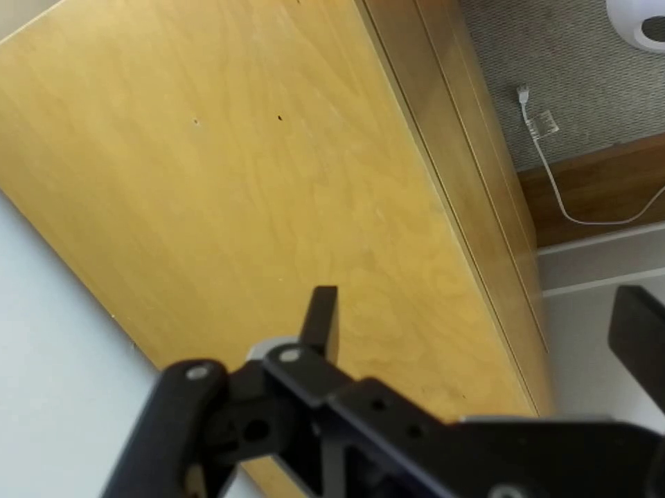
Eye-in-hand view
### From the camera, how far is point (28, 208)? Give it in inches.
~25.1 in

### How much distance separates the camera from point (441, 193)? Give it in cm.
~48.9 cm

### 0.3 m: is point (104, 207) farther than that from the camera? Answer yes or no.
yes

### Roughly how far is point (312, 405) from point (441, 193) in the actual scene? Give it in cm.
~41.7 cm

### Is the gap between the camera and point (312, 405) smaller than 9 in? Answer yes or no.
yes

